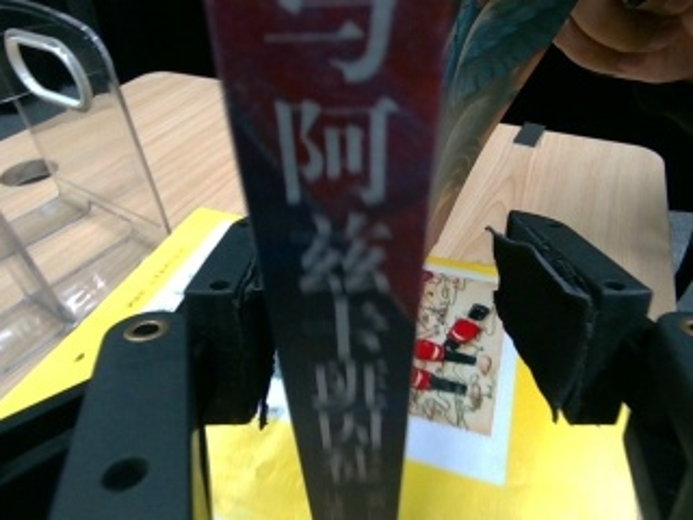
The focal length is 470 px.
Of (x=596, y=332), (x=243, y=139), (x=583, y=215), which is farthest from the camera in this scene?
(x=583, y=215)

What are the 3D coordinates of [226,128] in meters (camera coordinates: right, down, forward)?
(-0.121, -0.132, 0.478)

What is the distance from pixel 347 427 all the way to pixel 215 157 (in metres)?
0.386

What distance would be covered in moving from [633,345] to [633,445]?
16 mm

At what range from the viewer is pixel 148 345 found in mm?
71

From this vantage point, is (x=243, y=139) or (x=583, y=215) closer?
(x=243, y=139)

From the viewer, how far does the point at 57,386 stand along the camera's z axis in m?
0.182

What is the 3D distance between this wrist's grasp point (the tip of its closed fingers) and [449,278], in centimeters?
11.8

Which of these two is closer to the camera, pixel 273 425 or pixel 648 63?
pixel 273 425

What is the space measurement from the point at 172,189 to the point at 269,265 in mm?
366

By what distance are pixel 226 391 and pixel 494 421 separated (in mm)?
115

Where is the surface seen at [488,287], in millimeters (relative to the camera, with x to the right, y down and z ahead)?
(65, 12, 213)

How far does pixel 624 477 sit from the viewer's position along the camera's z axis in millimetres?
147

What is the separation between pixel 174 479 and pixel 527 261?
75mm

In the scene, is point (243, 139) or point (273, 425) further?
point (273, 425)

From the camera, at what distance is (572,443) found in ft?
0.516

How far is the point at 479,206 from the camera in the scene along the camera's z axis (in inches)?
14.00

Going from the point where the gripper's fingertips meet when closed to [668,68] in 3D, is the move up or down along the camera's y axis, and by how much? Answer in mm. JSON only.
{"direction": "up", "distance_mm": 85}

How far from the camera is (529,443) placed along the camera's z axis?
0.519 ft

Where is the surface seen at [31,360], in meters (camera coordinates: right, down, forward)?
(-0.173, 0.055, 0.261)

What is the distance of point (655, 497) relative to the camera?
0.215 feet

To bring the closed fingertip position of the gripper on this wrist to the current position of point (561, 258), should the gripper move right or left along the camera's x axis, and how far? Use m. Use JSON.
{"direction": "right", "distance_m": 0.033}

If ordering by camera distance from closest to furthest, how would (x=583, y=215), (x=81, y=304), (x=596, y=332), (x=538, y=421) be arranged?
(x=596, y=332) < (x=538, y=421) < (x=81, y=304) < (x=583, y=215)

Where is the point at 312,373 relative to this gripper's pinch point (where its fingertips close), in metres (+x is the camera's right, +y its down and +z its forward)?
(-0.014, 0.024, -0.028)

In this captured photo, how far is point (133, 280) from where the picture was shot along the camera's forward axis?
221mm

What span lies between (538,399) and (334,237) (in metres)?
0.142

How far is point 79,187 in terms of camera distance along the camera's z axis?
0.351 metres
